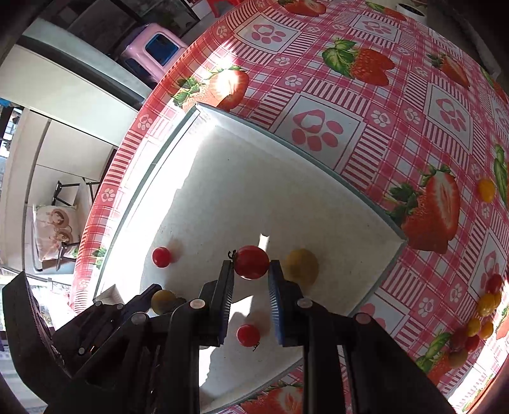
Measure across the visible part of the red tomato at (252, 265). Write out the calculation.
Actual size ≈ 2.3 cm
Endpoints: (243, 246), (258, 278)
Apparent size = √((258 - 243)² + (278 - 246)²) = 35 px
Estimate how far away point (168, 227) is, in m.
0.192
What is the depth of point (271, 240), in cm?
15.7
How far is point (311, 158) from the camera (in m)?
0.124
